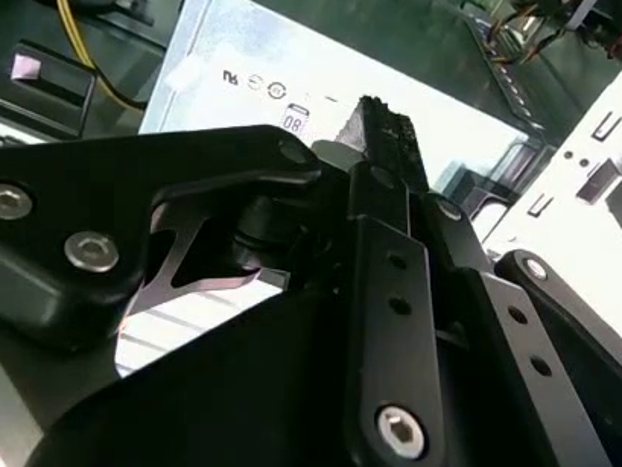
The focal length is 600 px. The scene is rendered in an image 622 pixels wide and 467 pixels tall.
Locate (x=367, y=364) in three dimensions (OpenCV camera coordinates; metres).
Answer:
(0.006, 0.015, 0.070)

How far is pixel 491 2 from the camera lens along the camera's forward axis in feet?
1.010

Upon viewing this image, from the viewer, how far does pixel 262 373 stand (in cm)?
7.6

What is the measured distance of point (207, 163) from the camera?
0.102m

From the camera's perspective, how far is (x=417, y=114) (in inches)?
8.57

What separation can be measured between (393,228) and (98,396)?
0.053 m

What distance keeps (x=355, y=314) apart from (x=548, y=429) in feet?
0.086

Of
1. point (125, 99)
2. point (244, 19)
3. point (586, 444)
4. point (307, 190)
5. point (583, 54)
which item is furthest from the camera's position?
point (125, 99)

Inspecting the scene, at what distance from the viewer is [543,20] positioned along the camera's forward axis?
0.931 ft

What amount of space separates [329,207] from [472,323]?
0.036m

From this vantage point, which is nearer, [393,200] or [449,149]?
[393,200]

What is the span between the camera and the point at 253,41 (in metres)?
0.205

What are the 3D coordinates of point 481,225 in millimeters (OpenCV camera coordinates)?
(66, -3, 231)

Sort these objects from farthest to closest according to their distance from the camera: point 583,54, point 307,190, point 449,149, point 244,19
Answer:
point 583,54, point 449,149, point 244,19, point 307,190

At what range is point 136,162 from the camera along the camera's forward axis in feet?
0.308

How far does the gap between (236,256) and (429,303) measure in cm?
4.4

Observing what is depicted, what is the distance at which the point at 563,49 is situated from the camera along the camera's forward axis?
262mm

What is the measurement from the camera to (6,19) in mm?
306

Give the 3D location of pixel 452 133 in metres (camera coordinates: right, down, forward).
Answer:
(0.053, -0.038, 0.221)

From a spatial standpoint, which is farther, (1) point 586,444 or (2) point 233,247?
(2) point 233,247

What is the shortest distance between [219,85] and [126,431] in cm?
17.0

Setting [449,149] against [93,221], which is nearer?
[93,221]

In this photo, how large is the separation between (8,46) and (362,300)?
27.5 cm
